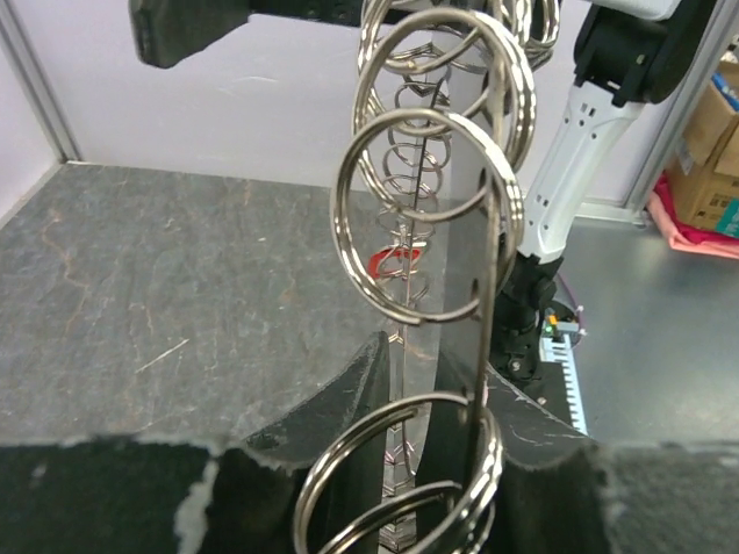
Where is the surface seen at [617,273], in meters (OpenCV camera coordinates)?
(0.396, -0.006, 0.762)

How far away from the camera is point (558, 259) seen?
22.62 inches

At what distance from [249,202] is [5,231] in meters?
0.346

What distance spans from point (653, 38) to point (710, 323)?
470 mm

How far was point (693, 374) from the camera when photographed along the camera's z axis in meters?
0.628

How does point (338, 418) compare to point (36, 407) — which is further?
point (36, 407)

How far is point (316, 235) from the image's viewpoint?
0.807m

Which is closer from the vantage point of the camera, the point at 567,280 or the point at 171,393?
the point at 171,393

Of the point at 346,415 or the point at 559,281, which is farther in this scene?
the point at 559,281

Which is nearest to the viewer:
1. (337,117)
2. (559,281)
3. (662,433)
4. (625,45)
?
(625,45)

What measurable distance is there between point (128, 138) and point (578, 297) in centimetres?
80.6

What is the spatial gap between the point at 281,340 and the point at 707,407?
21.80 inches

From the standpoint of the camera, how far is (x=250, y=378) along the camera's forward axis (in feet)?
2.046

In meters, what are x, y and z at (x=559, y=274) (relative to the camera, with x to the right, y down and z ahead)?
(0.294, -0.004, 0.747)

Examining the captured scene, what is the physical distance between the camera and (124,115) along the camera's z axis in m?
0.892

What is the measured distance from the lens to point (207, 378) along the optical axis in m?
0.623

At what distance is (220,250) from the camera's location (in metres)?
0.779

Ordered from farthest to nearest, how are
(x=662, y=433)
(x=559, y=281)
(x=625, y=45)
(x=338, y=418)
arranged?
(x=559, y=281)
(x=662, y=433)
(x=625, y=45)
(x=338, y=418)

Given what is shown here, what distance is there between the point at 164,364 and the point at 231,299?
121 millimetres

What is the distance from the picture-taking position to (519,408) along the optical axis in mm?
92

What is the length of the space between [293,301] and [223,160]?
36.2 centimetres

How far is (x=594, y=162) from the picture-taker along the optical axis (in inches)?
19.76

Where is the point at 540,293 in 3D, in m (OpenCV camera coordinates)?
(0.208, 0.020, 0.587)
